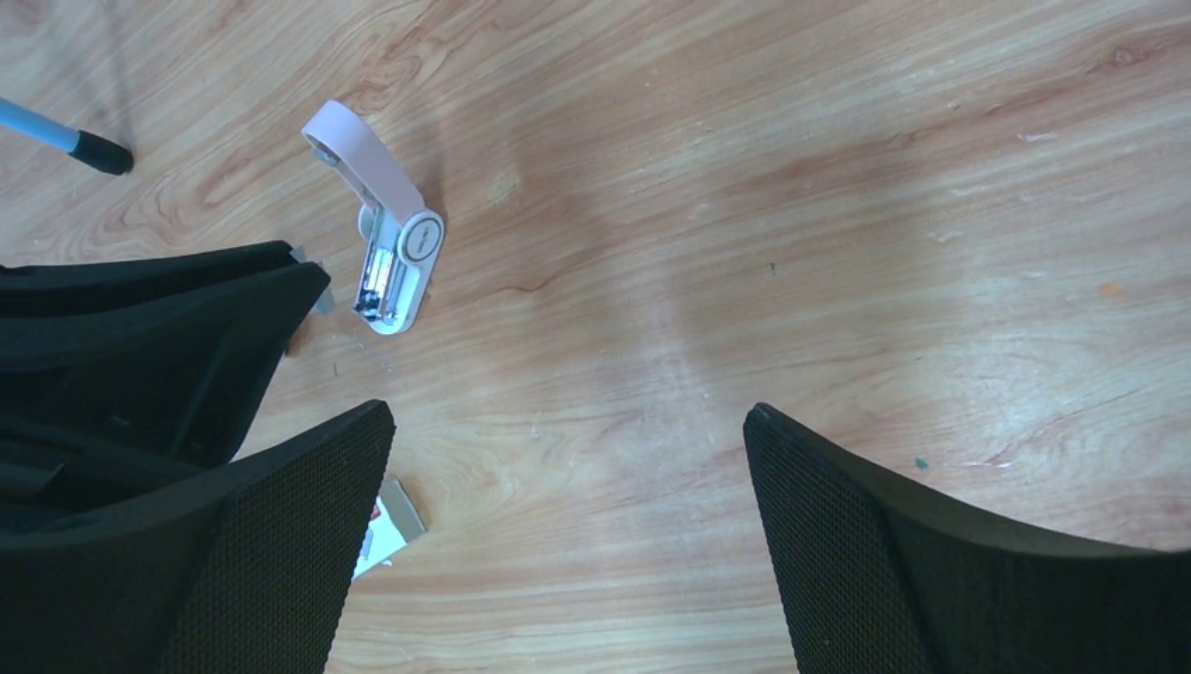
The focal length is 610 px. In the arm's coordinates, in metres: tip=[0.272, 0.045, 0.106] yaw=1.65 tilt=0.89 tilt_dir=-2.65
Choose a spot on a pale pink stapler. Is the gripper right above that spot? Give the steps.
Pale pink stapler: pixel (403, 228)
Where the gripper would land: (682, 368)
Gap right in the picture: about -0.112 m
Gap up in the picture: about 0.056 m
Picture right, in the arm's axes = (cos(yaw), sin(yaw)) = (cos(1.65), sin(1.65)) = (-0.079, 0.997)
Picture up, in the arm's axes = (-sin(yaw), cos(yaw)) = (-0.997, -0.079)
Move = gap right * picture right + gap up * picture up = -0.112 * (-0.079, 0.997) + 0.056 * (-0.997, -0.079) = (-0.047, -0.116) m
New position = tip + move = (0.272, 0.045) + (-0.047, -0.116) = (0.225, -0.071) m
Distance to move = sqrt((-0.047)^2 + (-0.116)^2) = 0.125 m
Lined up (within 0.02 m)? 0.125 >= 0.02, so no
